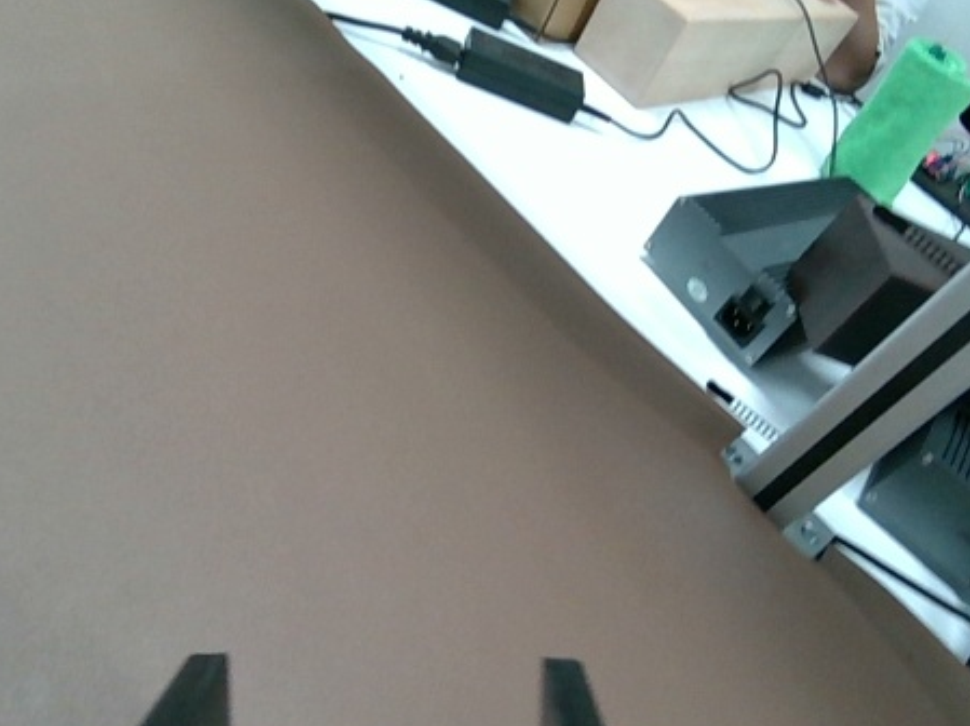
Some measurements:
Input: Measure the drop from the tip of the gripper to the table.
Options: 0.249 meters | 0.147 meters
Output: 0.147 meters
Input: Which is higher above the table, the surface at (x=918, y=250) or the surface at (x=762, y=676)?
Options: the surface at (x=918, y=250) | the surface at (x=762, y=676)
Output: the surface at (x=918, y=250)
